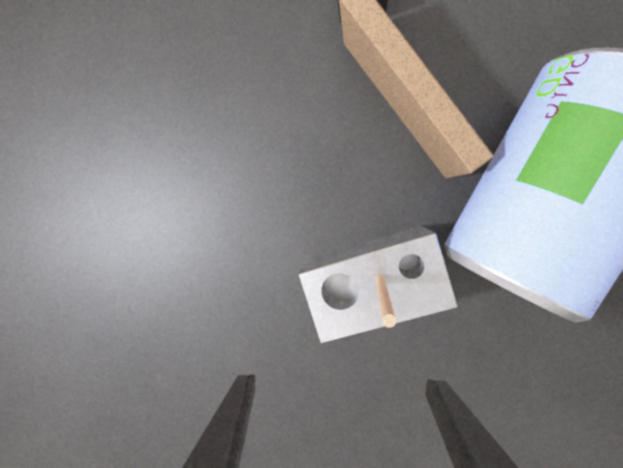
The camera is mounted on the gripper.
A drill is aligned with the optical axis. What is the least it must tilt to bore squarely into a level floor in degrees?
9
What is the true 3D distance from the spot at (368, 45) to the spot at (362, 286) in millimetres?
119
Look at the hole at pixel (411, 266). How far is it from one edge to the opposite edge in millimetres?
13
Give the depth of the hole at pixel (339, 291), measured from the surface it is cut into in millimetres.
17
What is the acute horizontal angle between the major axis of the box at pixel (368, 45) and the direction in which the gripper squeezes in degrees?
51
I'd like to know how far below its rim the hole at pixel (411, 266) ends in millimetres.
23
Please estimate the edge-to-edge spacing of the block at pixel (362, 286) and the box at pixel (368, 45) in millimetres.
32
